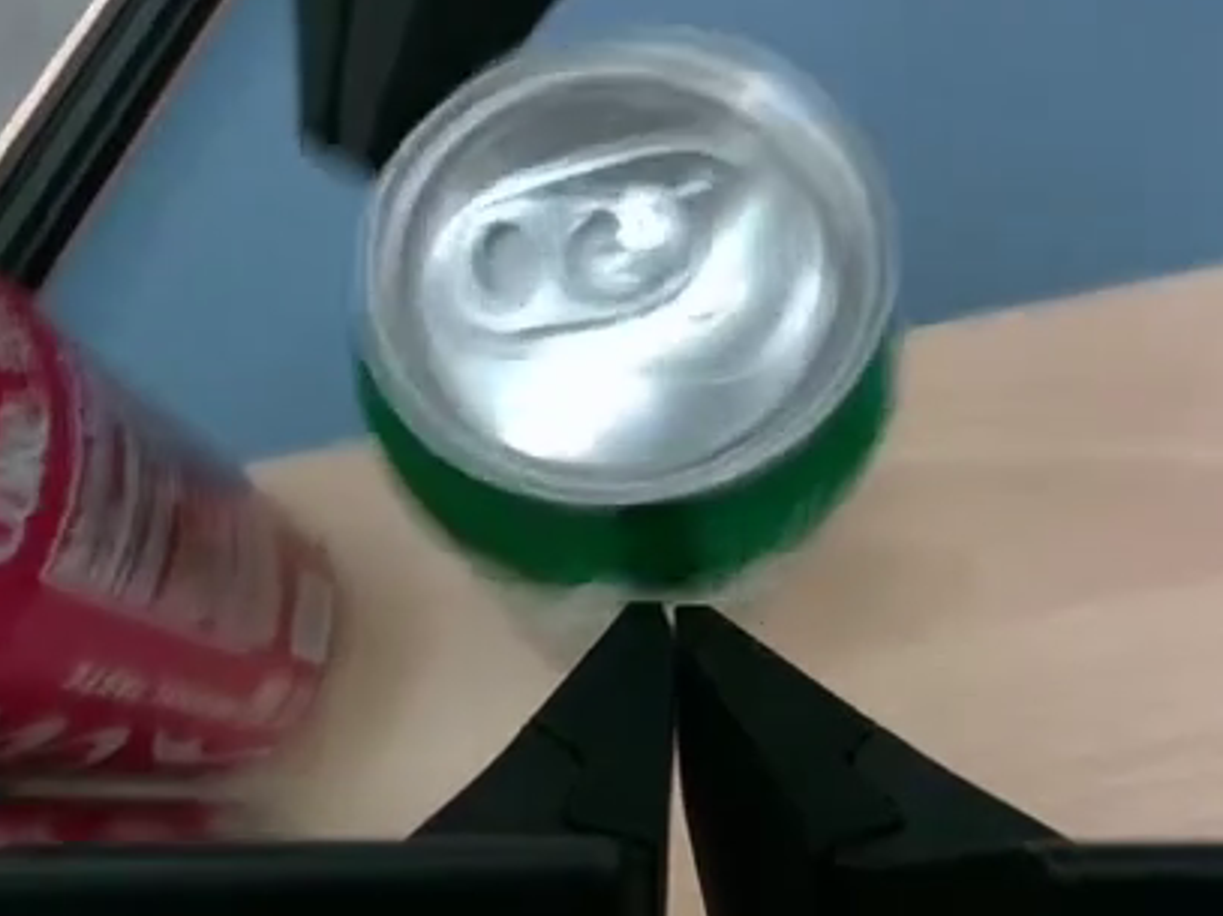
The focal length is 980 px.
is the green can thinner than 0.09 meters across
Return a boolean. true
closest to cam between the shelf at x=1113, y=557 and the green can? the green can
